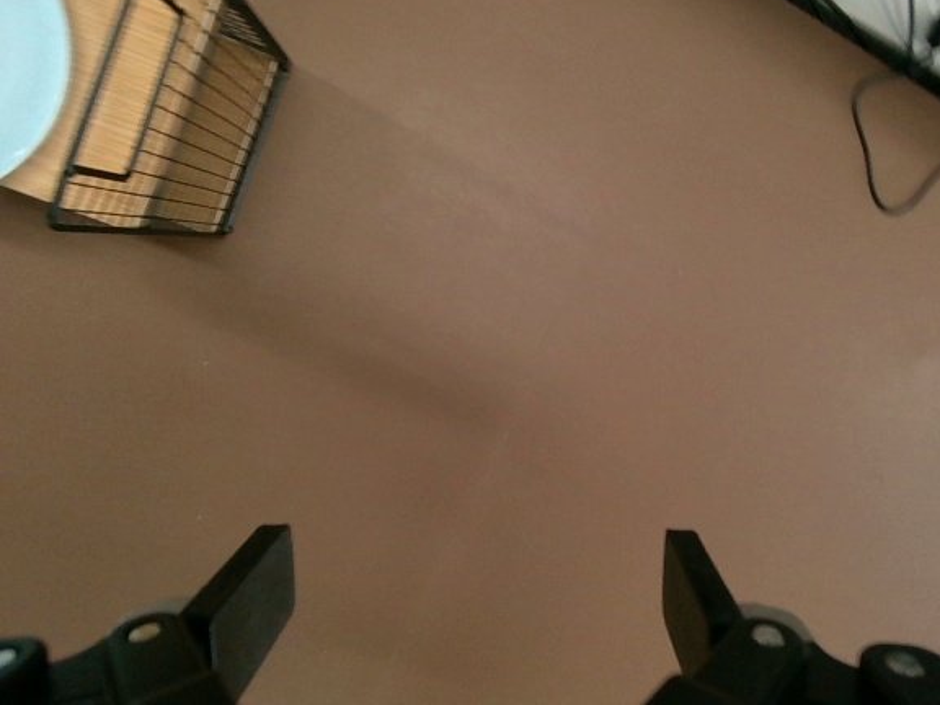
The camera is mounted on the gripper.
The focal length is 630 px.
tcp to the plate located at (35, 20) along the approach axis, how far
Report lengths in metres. 0.220
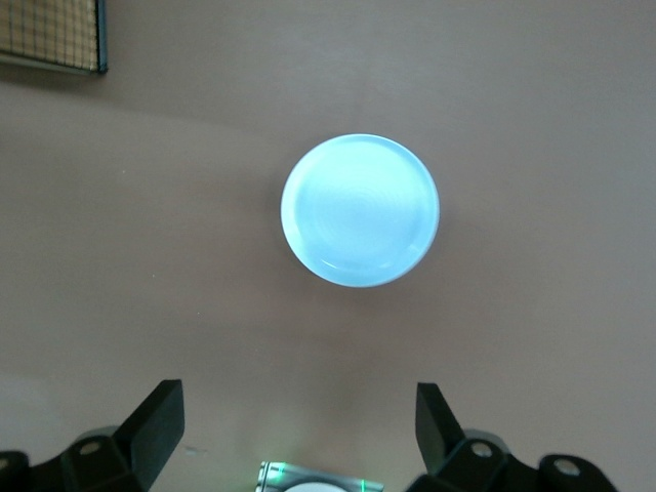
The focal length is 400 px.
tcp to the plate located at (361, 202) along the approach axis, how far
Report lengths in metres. 0.329
